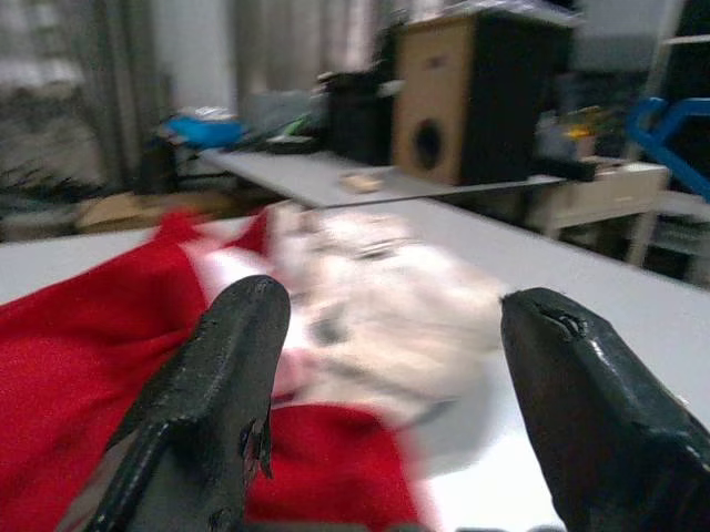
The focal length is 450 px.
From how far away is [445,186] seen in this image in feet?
3.179

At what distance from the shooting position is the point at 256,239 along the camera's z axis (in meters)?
0.314

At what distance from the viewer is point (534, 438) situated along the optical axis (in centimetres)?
8.6

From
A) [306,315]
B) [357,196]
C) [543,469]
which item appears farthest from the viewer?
[357,196]

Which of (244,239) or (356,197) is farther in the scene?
(356,197)

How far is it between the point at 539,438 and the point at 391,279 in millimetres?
209

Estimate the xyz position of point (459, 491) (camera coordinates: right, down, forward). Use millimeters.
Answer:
(59, 125, 250)

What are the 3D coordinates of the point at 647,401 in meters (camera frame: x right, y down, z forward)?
(0.041, 0.019, 0.062)

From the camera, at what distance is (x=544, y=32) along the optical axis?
92.5 centimetres

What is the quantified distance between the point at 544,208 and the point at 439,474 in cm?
102.8

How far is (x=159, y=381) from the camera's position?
0.212 ft

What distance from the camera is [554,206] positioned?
1128 millimetres

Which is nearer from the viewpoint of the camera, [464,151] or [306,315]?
[306,315]

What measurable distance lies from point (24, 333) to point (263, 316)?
0.197m

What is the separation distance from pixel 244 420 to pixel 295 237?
243 millimetres

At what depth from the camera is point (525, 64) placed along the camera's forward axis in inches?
36.70

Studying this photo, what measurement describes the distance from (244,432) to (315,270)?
221mm

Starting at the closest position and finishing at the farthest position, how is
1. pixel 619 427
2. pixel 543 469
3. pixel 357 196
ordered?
1. pixel 619 427
2. pixel 543 469
3. pixel 357 196

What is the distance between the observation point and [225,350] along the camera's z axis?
69mm

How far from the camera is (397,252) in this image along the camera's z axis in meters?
0.309

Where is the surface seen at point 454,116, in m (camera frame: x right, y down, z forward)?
(0.206, -0.311, 0.926)

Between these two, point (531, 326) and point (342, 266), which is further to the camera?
point (342, 266)
